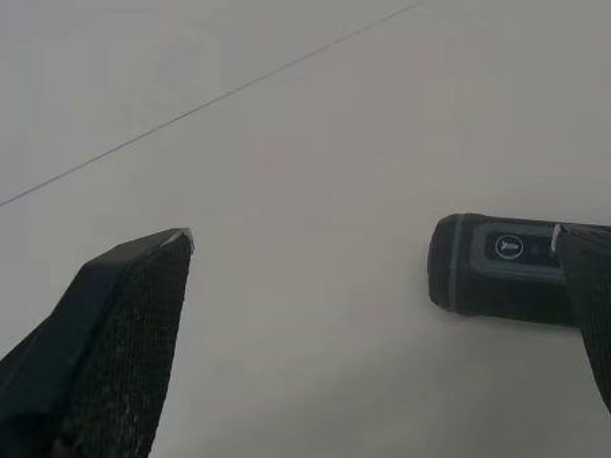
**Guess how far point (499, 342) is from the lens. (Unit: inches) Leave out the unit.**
6.6

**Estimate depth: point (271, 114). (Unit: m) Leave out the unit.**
0.271

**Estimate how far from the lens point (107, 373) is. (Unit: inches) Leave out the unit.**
2.6

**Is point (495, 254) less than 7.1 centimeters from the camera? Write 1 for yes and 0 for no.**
0

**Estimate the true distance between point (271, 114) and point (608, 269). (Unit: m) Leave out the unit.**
0.212

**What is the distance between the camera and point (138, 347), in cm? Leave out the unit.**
7.6

